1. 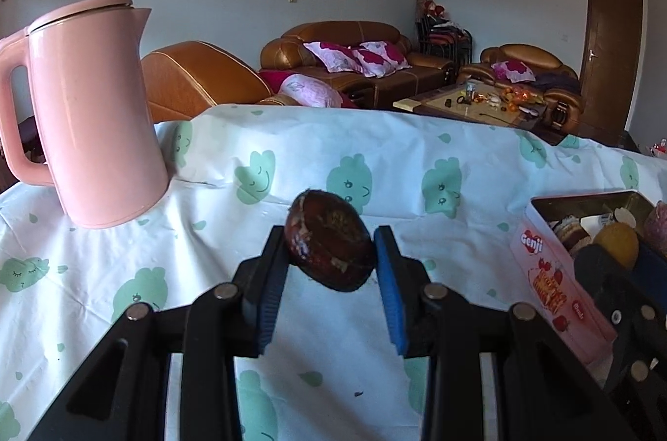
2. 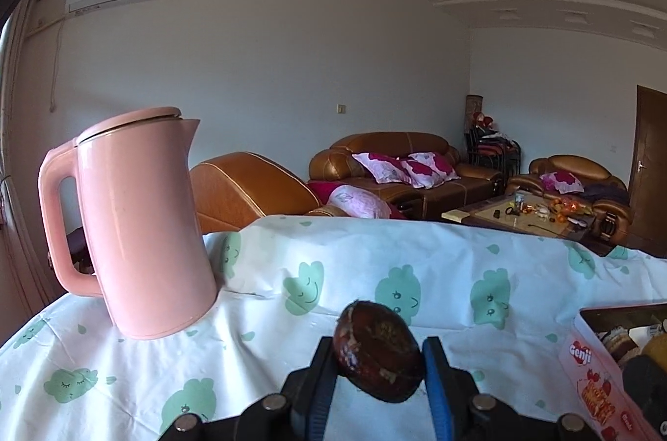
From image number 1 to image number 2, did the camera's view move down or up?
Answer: up
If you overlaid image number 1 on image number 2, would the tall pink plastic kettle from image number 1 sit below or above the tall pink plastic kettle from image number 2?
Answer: above
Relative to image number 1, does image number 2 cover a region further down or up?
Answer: up
